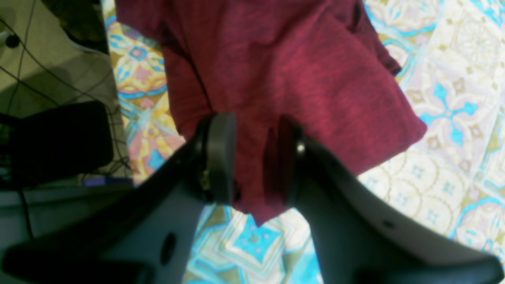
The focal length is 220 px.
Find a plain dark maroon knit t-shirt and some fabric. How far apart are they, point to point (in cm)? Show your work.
Plain dark maroon knit t-shirt: pixel (269, 58), depth ≈ 18.6 cm
Fabric: pixel (440, 182), depth ≈ 18.5 cm
Gap in the image plane ≈ 18.3 cm
Depth gap = 18.6 - 18.5 = 0.1 cm
Distance = sqrt(gap in the image plane^2 + depth gap^2) = sqrt(18.3^2 + 0.1^2) = 18.3 cm
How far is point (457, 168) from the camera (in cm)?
18.7
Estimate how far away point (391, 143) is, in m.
0.18
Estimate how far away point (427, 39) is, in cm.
20.2
